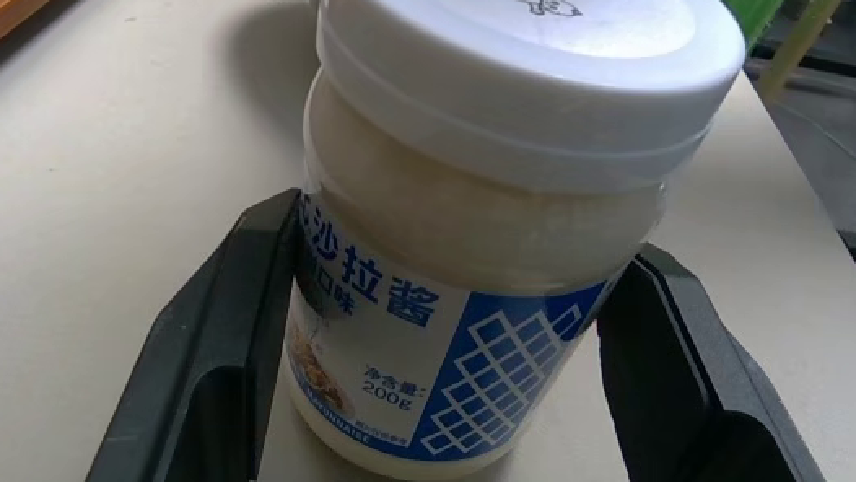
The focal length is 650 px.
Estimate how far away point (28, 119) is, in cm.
20.4
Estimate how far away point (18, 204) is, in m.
0.176
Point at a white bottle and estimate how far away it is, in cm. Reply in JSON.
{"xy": [524, 69], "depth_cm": 6.2}
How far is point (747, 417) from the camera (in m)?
0.069
